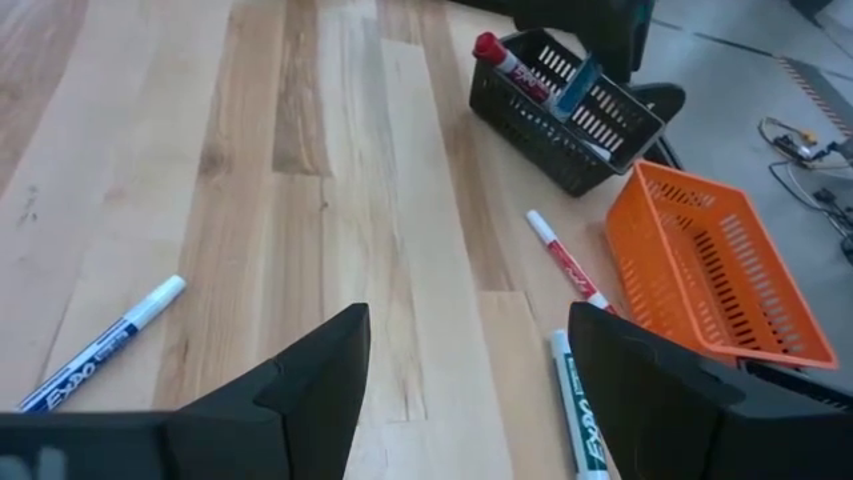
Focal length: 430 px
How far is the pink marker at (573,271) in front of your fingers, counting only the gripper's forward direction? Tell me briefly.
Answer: Estimated 19.1 cm.
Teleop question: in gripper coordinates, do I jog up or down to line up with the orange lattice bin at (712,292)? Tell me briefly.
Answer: Go down.
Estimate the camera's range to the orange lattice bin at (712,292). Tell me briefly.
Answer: Somewhere near 35.2 cm.
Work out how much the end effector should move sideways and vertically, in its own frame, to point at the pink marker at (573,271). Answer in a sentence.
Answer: Move the gripper 9.5 cm to the right and 7.4 cm down.
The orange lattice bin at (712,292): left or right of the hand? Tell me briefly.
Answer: Looks like right.
